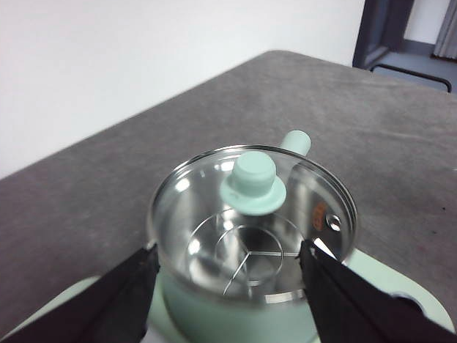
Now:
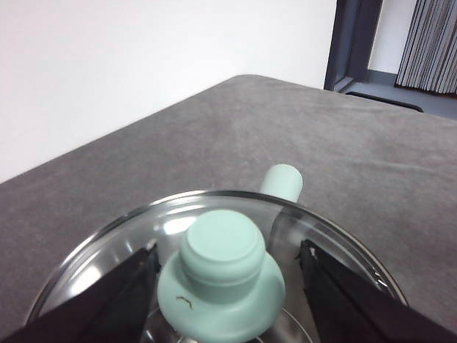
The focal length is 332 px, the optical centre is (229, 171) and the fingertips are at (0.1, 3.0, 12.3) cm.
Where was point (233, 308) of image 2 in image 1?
[258, 199]
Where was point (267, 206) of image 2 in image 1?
[285, 157]
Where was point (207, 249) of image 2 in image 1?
[247, 169]
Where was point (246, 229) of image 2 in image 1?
[266, 160]
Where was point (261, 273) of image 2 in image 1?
[273, 183]
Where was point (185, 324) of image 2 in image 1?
[235, 207]
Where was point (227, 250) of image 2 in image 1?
[257, 170]
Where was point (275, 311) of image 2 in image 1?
[279, 202]
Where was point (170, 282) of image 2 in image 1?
[226, 187]
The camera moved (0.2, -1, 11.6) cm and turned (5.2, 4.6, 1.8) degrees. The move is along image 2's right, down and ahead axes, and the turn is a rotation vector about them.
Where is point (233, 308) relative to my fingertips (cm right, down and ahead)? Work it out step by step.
Match in image 1: (258, 199)
Lens distortion: small
With the camera's turn undone = (258, 199) rotated by (-5.2, -4.6, -1.8) degrees = (233, 229)
Shift in y = 229 - 308 = -79 px
Pixels from centre = 229 - 171 = 58 px
Depth = (focal length · move down - pixels from centre · move ahead) / shift = (332 · (-1) - 58 · 11.6) / (-79) = (-332 - 672.8) / (-79) = -1004.8 / (-79) = 12.7 cm
Right of the camera = (x - centre x) · depth / focal length = (233 - 229) · 12.7 / 332 = 0.2 cm
Down from the camera = (y - centre y) · depth / focal length = (308 - 171) · 12.7 / 332 = 5.2 cm
Offset = (right, down, depth) - fingertips = (0.2, 5.2, 12.7) - (0.1, 3.0, 12.3) = (0.1, 2.2, 0.4) cm
Would the fingertips close on that exact spot? no
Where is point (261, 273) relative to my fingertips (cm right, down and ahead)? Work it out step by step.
Match in image 1: (273, 183)
Lens distortion: small
With the camera's turn undone = (273, 183) rotated by (-5.2, -4.6, -1.8) degrees = (247, 212)
Shift in y = 212 - 273 = -61 px
Pixels from centre = 212 - 171 = 41 px
Depth = (focal length · move down - pixels from centre · move ahead) / shift = (332 · (-1) - 41 · 11.6) / (-61) = (-332 - 475.6) / (-61) = -807.6 / (-61) = 13.2 cm
Right of the camera = (x - centre x) · depth / focal length = (261 - 229) · 13.2 / 332 = 1.3 cm
Down from the camera = (y - centre y) · depth / focal length = (273 - 171) · 13.2 / 332 = 4.1 cm
Offset = (right, down, depth) - fingertips = (1.3, 4.1, 13.2) - (0.1, 3.0, 12.3) = (1.2, 1.1, 0.9) cm
Would the fingertips close on that exact spot? maybe
